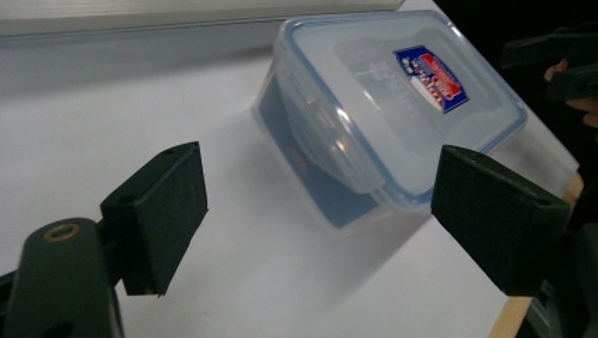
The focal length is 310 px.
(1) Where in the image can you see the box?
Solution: (394,106)
